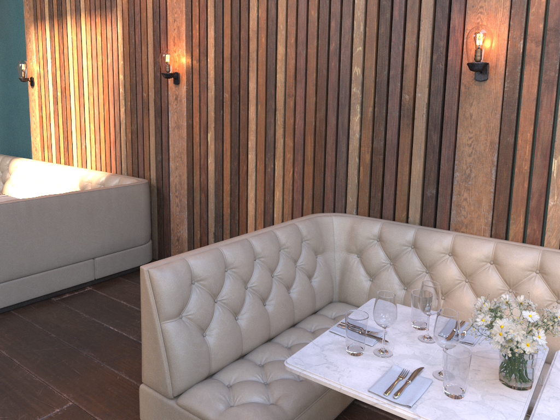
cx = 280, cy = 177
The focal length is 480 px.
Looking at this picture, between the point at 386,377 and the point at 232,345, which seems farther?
the point at 232,345

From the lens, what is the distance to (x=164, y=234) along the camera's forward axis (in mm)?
4899

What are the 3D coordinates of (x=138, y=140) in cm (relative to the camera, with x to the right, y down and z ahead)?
(-146, -38, 499)

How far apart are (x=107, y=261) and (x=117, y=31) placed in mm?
2358

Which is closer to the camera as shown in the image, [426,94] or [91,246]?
[426,94]

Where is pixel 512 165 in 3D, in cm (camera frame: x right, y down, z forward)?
(138, -7, 289)

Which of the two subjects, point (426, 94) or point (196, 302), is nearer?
point (196, 302)

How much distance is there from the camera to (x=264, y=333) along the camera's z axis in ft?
8.90

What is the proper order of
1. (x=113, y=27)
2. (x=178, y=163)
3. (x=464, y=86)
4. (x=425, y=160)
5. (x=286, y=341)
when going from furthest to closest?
1. (x=113, y=27)
2. (x=178, y=163)
3. (x=425, y=160)
4. (x=464, y=86)
5. (x=286, y=341)

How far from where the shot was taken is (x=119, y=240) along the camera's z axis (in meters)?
4.45

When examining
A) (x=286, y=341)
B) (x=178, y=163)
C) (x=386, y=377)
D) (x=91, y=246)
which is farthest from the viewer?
(x=178, y=163)

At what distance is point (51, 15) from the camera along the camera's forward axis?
5728 millimetres

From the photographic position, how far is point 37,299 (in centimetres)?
391

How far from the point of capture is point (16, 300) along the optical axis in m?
3.76

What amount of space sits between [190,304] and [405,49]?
210 centimetres

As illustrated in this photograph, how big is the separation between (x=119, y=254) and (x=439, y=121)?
120 inches

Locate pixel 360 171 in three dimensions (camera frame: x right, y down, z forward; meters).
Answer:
(0.58, -0.04, 3.48)

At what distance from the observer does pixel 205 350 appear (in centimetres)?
236

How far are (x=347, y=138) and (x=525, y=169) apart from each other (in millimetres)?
1199

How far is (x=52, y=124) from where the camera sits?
19.6 feet

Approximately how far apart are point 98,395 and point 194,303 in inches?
36.0

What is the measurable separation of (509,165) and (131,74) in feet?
12.1

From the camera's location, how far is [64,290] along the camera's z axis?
4098 millimetres
